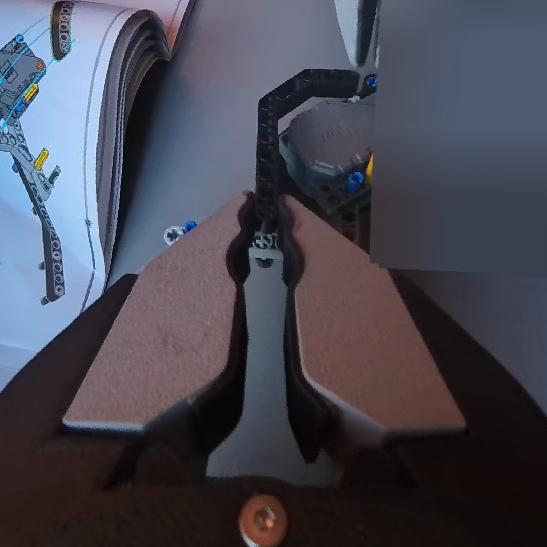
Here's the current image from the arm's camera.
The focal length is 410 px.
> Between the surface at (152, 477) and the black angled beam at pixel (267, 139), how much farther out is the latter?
82 mm
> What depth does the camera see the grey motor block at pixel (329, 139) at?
148 mm
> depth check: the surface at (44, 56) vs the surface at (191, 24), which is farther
The surface at (191, 24)
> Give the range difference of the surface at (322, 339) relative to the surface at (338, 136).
-67 mm
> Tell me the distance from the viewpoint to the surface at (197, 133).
192 mm
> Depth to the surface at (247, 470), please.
164 mm
